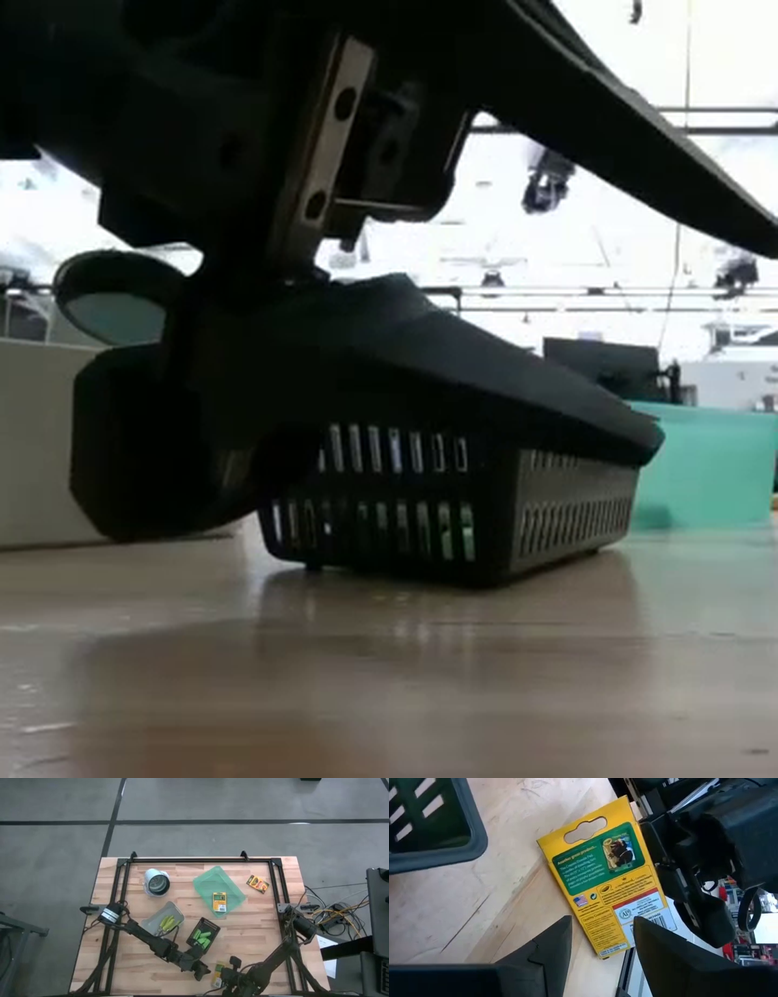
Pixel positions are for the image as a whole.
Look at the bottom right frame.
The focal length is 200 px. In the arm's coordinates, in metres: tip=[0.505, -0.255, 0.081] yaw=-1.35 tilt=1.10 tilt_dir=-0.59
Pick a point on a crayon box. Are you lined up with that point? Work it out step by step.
Crayon box: pixel (605, 882)
Going straight down, the gripper lands at: (540, 930)
Offset right in the picture ≈ 0.030 m
Offset up in the picture ≈ 0.036 m
Picture right, in the arm's axes = (cos(yaw), sin(yaw)) = (cos(-1.35), sin(-1.35)) = (0.219, -0.976)
Picture up, in the arm's axes = (-sin(yaw), cos(yaw)) = (0.976, 0.219)
Move = offset right × picture right + offset up × picture up = 0.030 × (0.219, -0.976) + 0.036 × (0.976, 0.219) = (0.042, -0.021) m
New position = tip + move = (0.505, -0.255) + (0.042, -0.021) = (0.547, -0.276) m
Length of the move = √(0.042² + (-0.021)²) = 0.047 m
Lined up (within 0.02 m)? 0.047 ≥ 0.02, so no
